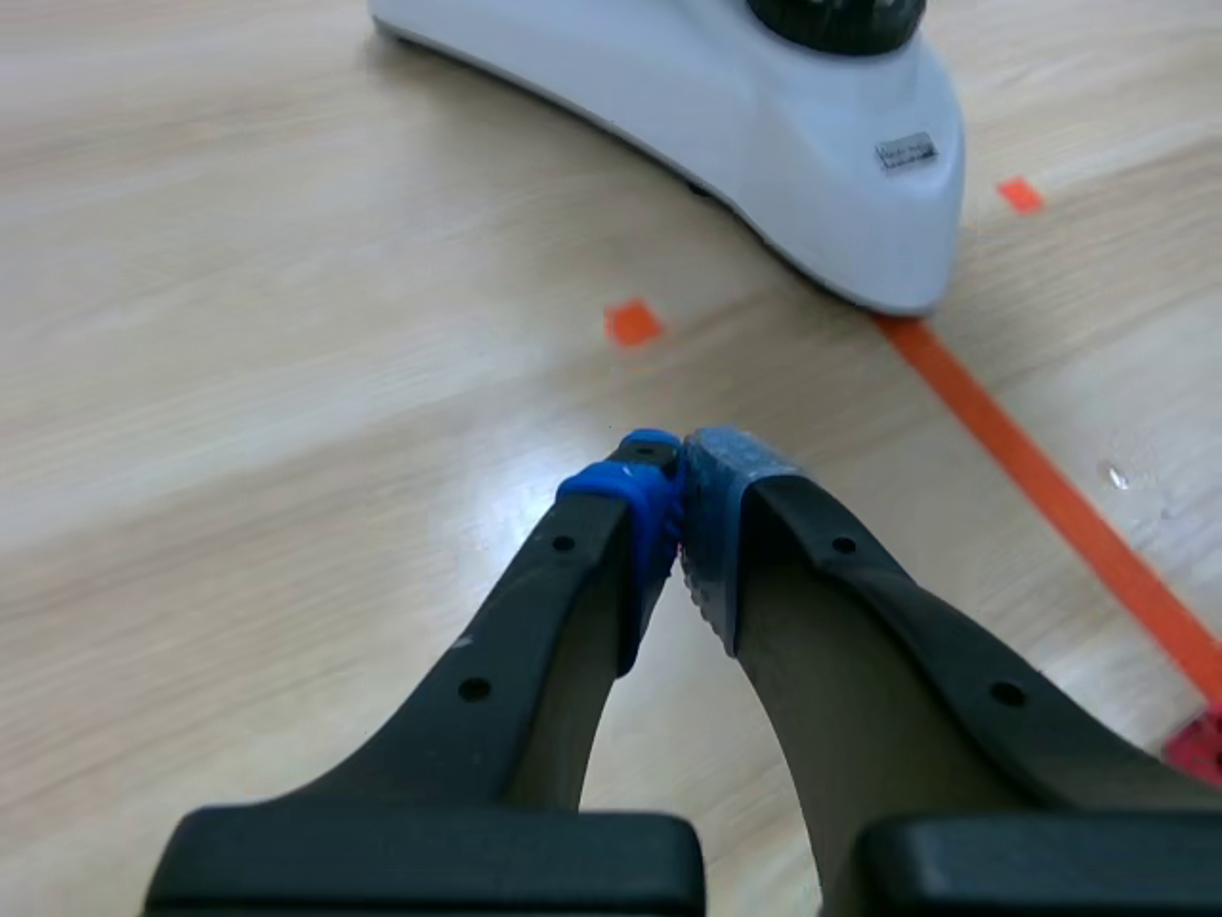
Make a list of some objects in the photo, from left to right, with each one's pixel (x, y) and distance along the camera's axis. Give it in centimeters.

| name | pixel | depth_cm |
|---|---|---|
| red object | [634, 323] | 28.3 |
| white plastic device | [852, 169] | 26.0 |
| red object | [1020, 193] | 35.8 |

